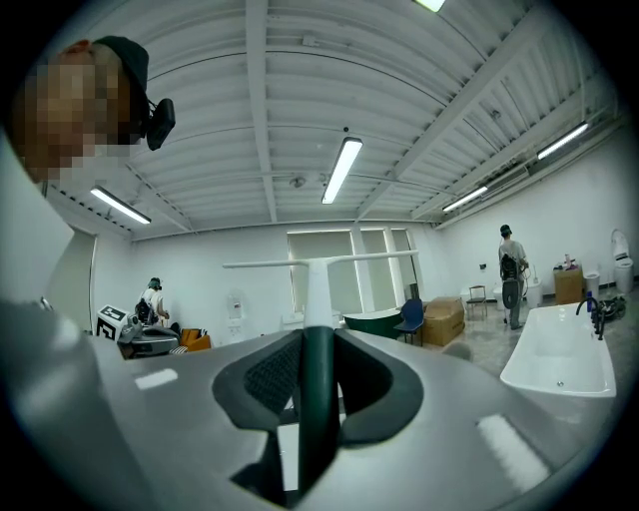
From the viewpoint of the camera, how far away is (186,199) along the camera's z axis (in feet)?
6.57

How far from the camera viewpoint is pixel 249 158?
160.4cm

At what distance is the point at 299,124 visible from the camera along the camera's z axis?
1.27 metres

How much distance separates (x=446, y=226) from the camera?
157.51 inches

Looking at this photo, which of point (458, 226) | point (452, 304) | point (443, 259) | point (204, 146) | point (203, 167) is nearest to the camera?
point (204, 146)

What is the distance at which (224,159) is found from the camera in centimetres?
151.1

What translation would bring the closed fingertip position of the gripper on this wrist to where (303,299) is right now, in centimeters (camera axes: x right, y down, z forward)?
(-32.9, 89.2, 302.7)

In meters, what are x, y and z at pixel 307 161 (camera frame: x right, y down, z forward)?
(-0.159, -1.267, 1.840)

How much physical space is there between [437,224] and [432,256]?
112.7 cm

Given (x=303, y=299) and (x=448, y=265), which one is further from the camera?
(x=448, y=265)

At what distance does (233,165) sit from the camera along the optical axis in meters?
1.65

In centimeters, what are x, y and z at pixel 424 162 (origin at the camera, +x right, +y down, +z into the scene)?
(170.3, -150.2, 191.6)

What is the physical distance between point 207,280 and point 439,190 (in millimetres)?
5226

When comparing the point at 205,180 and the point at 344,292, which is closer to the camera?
the point at 205,180

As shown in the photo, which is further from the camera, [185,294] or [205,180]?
[185,294]

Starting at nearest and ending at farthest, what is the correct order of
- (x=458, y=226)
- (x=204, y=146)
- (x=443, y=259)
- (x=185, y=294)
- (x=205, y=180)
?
(x=204, y=146) → (x=205, y=180) → (x=185, y=294) → (x=458, y=226) → (x=443, y=259)

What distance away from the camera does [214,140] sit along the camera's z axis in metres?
1.21

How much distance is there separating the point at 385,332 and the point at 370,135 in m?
3.23

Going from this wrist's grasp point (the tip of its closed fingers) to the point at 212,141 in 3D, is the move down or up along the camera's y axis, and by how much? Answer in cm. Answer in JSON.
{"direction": "up", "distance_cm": 130.2}

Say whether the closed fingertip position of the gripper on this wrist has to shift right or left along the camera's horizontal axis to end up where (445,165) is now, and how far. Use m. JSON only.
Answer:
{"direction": "right", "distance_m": 2.208}

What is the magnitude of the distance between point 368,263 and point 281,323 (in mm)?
2478

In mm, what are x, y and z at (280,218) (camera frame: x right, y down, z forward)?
(-828, -799, 3128)

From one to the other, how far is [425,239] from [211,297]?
229.79 inches

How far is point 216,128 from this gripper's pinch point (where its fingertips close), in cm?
195.6

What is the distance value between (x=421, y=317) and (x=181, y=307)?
15.520 feet

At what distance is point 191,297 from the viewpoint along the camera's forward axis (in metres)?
2.59

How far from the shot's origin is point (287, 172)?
1717 millimetres
